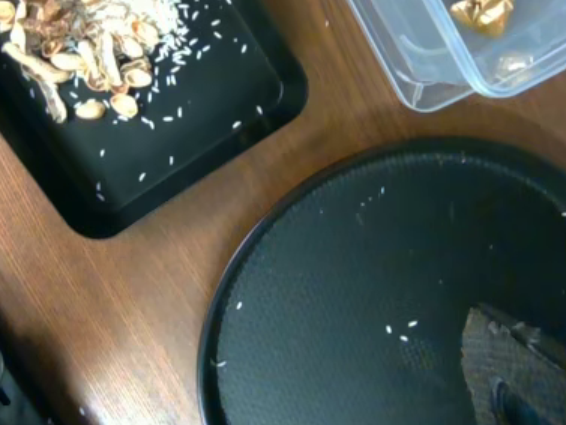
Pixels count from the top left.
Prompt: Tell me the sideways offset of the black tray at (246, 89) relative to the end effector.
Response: 13 mm to the right, roughly.

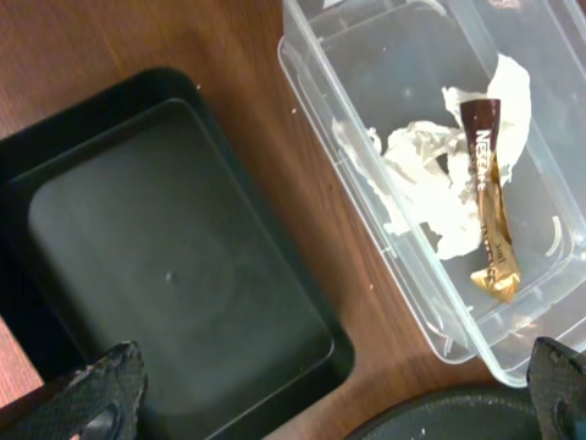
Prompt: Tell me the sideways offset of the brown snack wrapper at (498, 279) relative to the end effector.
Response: 135 mm to the right, roughly.

